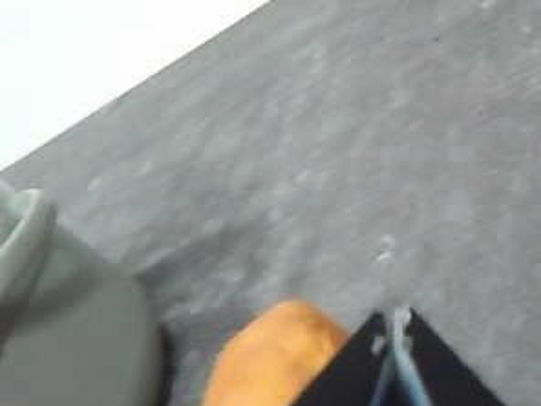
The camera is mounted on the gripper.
If I'm looking through this camera, how far away is the potato located at (262, 384) in cm?
Answer: Around 27 cm.
How far off is the spot at (156, 15) from whoever took this picture in cm?
Answer: About 89 cm from the camera.
Is it the spot at (10, 247) or the spot at (95, 143) that's closer to the camera?
Answer: The spot at (10, 247), it seems.
The spot at (366, 165) vs the spot at (8, 363): is the first one farther from the camera? True or false?
Answer: True
